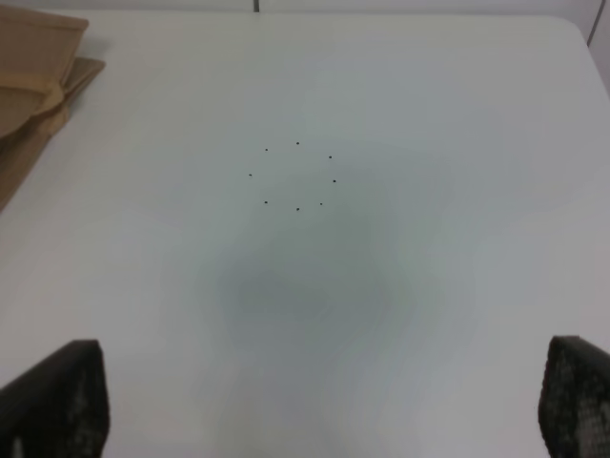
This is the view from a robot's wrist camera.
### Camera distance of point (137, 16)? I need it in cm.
57.8 centimeters

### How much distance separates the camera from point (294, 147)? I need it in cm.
44.7 centimeters

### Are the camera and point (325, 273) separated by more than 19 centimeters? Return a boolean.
true

